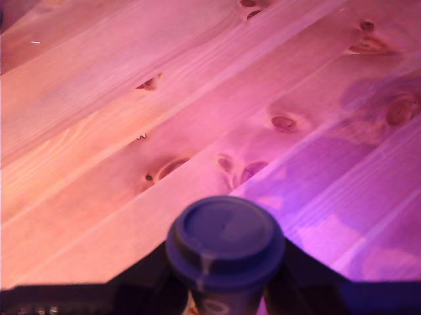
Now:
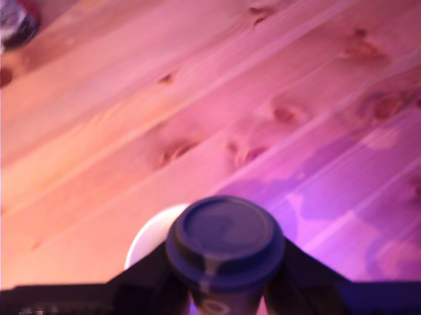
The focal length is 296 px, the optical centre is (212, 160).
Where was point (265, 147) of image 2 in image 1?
[263, 163]
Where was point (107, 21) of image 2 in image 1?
[78, 19]
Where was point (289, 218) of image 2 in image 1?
hidden
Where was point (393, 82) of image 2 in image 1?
[406, 82]
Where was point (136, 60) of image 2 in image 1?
[112, 63]
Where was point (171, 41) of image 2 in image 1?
[152, 39]
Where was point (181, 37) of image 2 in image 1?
[164, 35]
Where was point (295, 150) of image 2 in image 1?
[297, 165]
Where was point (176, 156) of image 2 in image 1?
[160, 176]
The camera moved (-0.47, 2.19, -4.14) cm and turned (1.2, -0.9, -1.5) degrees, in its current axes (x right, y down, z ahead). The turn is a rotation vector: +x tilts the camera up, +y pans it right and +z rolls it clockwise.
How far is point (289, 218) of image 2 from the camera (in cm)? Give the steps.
In image 1: hidden, so can't triangulate
Depth ≈ 27.6 cm
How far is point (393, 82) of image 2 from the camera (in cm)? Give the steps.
In image 1: (406, 82)
Lens distortion: small
With the camera's turn undone = (406, 82) rotated by (-1.2, 0.9, 1.5) degrees = (414, 93)
Disparity in x = 414 - 393 = 21 px
Pixels from centre = 414 - 212 = 202 px
Depth = (focal length * move right - pixels from centre * move ahead) / disparity = (296 * (-0.47) - 202 * (-4.14)) / 21 = (-139.12 - (-836.28)) / 21 = 697.16 / 21 = 33.2 cm
